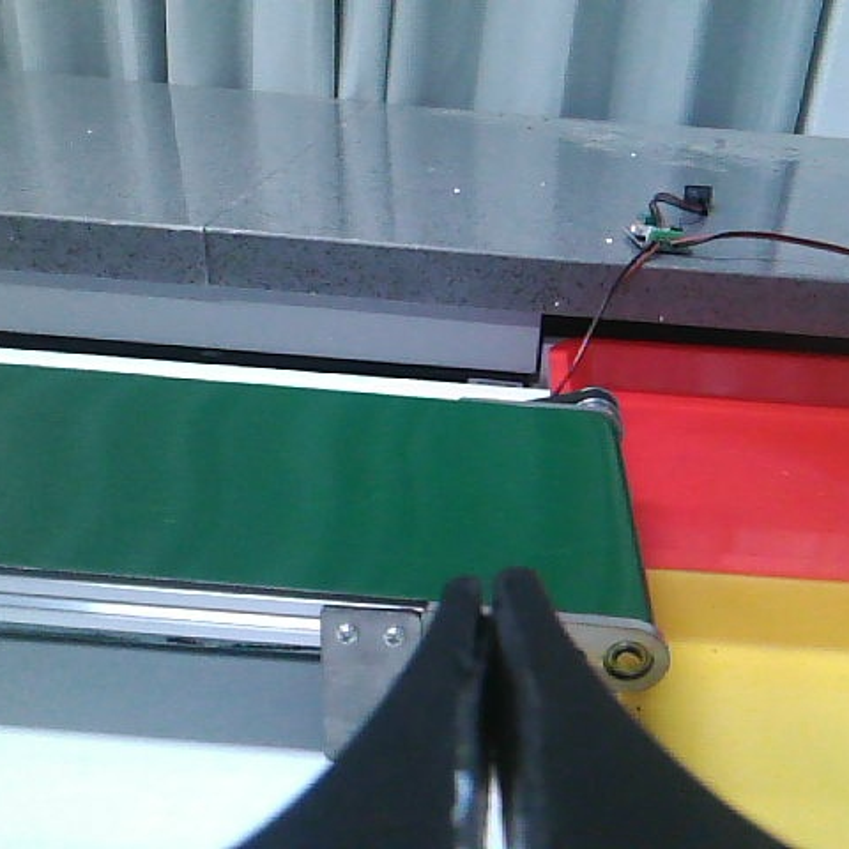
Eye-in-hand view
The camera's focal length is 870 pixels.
<question>What about the red plastic tray at 777,464, within 200 millimeters of the jaw tips?
A. Yes
B. No</question>
<answer>B</answer>
